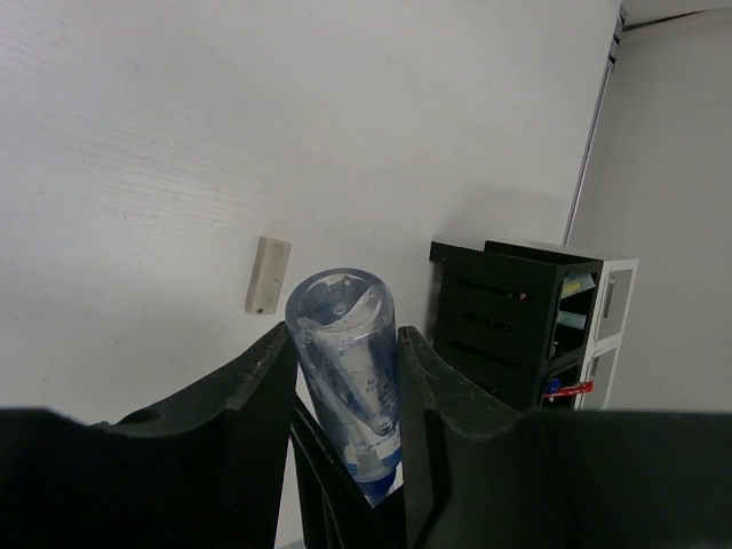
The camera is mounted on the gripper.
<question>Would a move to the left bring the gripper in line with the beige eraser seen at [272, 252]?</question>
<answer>yep</answer>
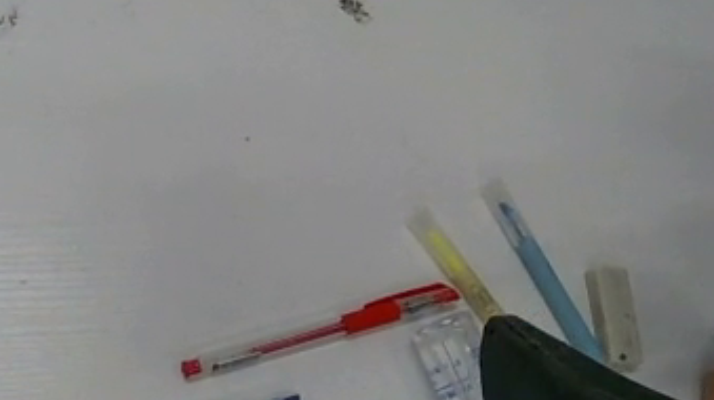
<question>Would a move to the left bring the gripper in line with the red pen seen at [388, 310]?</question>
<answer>nope</answer>
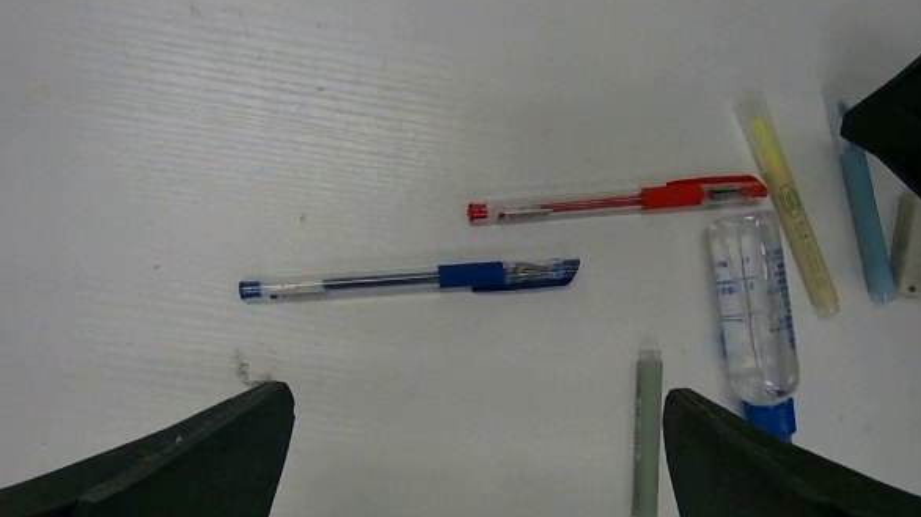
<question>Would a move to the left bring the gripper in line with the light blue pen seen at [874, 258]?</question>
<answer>nope</answer>
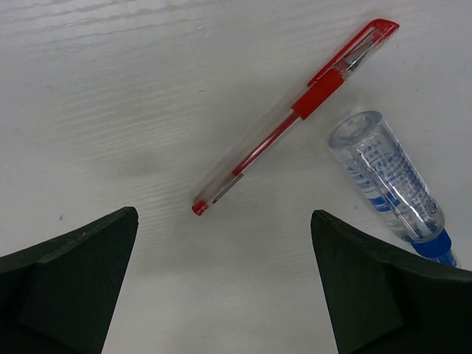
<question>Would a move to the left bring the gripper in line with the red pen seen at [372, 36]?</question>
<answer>nope</answer>
